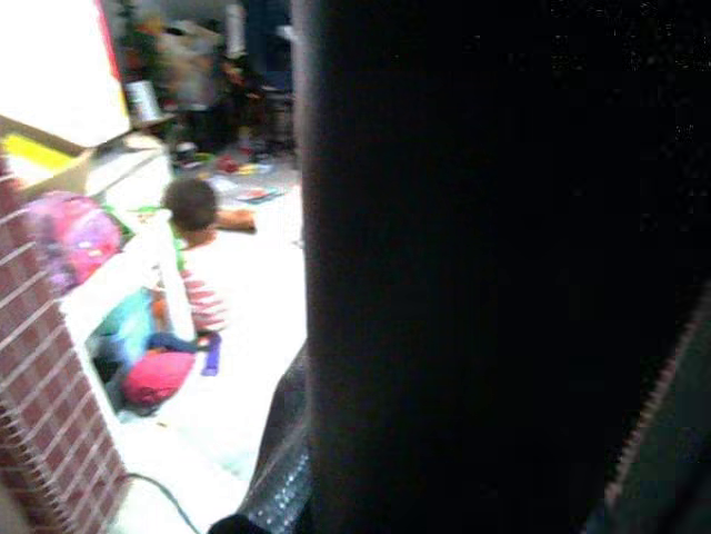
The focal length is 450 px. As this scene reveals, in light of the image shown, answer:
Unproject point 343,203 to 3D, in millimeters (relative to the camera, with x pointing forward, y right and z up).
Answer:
(48, -1, 6)

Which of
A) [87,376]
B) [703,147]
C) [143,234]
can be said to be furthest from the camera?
[143,234]

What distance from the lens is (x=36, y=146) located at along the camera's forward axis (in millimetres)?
1014

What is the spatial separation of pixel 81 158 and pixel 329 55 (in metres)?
1.17

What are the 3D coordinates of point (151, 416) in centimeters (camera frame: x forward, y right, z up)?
(105.3, -47.5, -37.1)

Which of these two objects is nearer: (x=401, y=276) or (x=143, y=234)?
(x=401, y=276)

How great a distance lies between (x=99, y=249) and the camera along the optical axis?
34.89 inches

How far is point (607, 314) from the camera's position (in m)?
0.05

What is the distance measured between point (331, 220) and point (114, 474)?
1.02 m

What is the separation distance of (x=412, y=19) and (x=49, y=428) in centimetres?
83.5

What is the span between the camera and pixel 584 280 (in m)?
0.05

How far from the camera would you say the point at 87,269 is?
852 mm

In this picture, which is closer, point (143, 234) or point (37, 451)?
point (37, 451)

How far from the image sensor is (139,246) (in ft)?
3.30

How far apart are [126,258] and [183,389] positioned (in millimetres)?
373

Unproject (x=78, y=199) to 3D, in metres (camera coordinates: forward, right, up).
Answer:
(0.905, -0.554, 0.118)

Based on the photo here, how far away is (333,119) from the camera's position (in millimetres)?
45

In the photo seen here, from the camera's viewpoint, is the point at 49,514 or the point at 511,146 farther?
the point at 49,514

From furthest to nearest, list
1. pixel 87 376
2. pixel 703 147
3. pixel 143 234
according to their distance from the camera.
pixel 143 234, pixel 87 376, pixel 703 147

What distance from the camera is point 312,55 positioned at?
45 mm

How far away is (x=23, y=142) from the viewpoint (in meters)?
1.01

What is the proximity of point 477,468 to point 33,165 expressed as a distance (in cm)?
117.1
